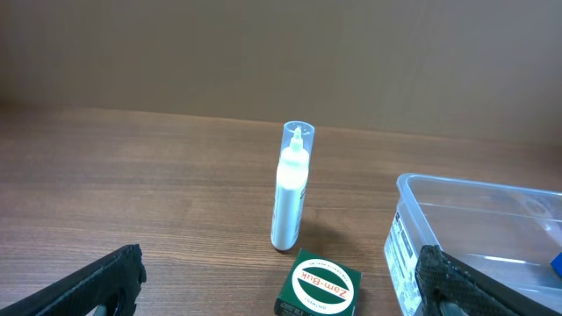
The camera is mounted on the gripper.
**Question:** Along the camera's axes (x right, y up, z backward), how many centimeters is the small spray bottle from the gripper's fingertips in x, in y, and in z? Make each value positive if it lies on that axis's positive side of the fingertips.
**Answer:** (1.6, 5.2, -17.5)

